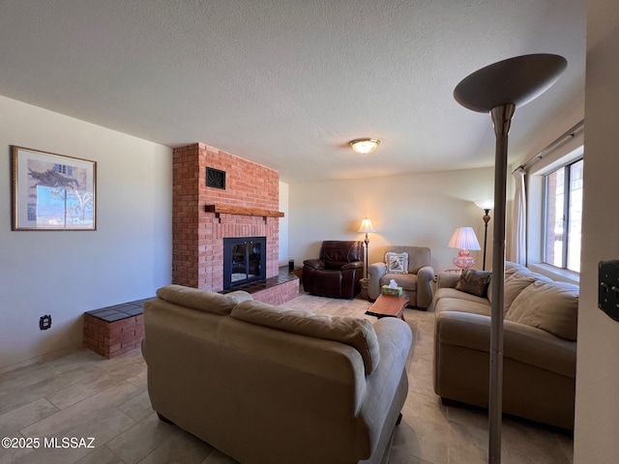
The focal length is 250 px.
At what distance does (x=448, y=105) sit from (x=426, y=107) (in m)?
0.17

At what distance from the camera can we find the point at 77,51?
1.48 m

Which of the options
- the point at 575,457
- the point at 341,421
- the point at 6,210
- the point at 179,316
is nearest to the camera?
the point at 575,457

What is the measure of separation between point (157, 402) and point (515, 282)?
288 cm

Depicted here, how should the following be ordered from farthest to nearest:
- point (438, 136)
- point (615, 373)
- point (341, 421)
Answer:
1. point (438, 136)
2. point (341, 421)
3. point (615, 373)

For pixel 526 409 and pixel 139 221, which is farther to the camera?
pixel 139 221

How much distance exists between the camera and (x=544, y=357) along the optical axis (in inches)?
56.2

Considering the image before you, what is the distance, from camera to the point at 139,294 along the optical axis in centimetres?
296

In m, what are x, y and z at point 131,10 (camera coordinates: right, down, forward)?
(-0.86, -1.07, 1.21)

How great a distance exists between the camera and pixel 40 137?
7.28 feet

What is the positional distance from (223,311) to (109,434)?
1.05 m

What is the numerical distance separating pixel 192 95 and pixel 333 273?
10.5 feet

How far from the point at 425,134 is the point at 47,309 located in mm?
4053

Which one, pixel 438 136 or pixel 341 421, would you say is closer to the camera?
pixel 341 421

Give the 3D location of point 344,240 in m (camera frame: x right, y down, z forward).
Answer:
(0.74, 0.17, 5.27)

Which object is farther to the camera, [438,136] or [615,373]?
[438,136]

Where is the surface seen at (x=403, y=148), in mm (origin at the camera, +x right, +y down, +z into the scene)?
(1198, -1062, 3193)

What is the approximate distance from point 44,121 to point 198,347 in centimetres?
257

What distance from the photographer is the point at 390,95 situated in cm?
193

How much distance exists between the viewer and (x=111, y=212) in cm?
269

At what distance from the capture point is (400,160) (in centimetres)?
380

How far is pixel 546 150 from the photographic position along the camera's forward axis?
8.30 ft

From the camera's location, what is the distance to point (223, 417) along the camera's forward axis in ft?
4.05
